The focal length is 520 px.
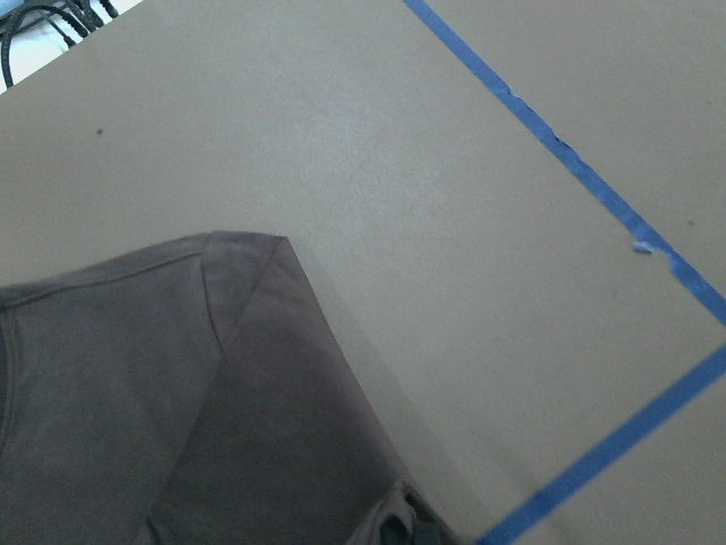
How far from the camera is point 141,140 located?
340 millimetres

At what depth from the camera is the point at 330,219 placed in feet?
0.987

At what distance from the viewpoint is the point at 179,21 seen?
369 mm

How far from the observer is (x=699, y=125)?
288 millimetres

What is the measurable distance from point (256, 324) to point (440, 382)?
103mm

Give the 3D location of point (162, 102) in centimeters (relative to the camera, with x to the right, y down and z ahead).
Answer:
(-13.3, -11.1, 34.7)

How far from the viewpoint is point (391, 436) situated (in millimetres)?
256

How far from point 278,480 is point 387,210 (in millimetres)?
153

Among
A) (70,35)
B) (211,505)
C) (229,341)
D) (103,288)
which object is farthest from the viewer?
(70,35)

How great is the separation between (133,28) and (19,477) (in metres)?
0.299

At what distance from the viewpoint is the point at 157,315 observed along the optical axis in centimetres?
29.7

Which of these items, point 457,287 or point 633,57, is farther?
point 633,57

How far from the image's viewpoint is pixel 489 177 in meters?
0.295

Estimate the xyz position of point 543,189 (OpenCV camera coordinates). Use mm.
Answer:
(99, -45, 289)

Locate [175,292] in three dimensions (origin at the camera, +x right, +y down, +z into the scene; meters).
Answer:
(-0.108, 0.012, 0.300)

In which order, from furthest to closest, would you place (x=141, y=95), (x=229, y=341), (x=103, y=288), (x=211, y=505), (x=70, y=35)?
1. (x=70, y=35)
2. (x=141, y=95)
3. (x=103, y=288)
4. (x=229, y=341)
5. (x=211, y=505)

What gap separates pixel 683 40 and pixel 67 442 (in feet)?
1.362

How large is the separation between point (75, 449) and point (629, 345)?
289 mm

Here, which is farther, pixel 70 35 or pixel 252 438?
pixel 70 35

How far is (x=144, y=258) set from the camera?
1.018 ft

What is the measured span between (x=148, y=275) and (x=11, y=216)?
0.359 ft

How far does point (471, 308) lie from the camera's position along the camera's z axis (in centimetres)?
27.2

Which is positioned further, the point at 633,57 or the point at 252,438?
the point at 633,57
